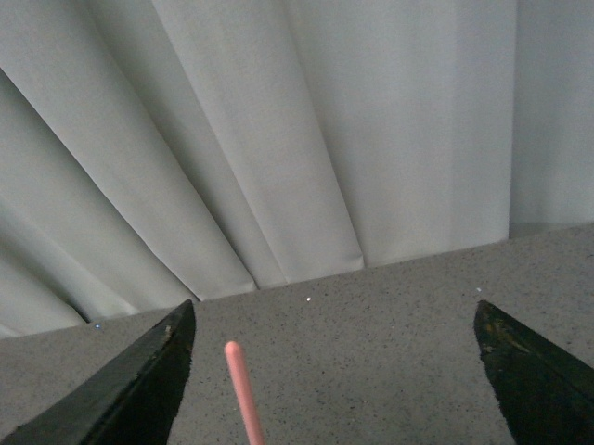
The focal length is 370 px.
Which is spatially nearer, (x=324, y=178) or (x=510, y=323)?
(x=510, y=323)

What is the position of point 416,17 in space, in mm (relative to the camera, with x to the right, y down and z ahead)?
(86, -152, 266)

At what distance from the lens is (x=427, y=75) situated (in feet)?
0.961

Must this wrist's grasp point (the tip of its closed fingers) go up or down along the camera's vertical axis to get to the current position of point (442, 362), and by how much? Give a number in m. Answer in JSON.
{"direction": "down", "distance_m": 0.105}

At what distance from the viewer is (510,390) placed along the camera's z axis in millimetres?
84

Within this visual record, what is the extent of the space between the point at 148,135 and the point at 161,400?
0.965 ft

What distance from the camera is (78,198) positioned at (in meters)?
0.365

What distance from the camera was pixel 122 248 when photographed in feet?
1.364

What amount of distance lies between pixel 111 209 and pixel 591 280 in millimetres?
484

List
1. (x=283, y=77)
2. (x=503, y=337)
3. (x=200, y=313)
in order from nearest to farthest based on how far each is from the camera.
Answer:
(x=503, y=337) → (x=283, y=77) → (x=200, y=313)

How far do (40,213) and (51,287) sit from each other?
0.185 metres

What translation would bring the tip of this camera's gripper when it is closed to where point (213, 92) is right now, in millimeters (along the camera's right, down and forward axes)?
(-71, -125, 180)

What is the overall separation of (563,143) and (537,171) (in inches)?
1.65

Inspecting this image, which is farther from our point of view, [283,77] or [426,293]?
[426,293]

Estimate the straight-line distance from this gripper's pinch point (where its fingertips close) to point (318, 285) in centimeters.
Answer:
35.7

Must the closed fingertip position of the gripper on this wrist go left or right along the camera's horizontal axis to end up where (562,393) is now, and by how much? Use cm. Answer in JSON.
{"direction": "right", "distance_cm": 4.3}

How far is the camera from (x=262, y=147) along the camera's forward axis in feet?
1.043

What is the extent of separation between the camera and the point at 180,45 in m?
0.258

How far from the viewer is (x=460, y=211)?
387mm

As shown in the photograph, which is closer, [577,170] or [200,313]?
[577,170]

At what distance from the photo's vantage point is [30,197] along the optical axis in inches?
14.31

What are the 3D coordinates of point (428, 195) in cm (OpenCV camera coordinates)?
(13.5, -3.3, 38.0)

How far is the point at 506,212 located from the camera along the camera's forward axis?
1.324 feet

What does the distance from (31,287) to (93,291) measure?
7.8cm

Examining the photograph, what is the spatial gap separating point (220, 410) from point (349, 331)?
0.516ft

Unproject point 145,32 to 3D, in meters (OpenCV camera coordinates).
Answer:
(-0.120, -0.154, 0.290)

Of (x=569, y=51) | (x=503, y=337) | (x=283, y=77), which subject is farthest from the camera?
(x=569, y=51)
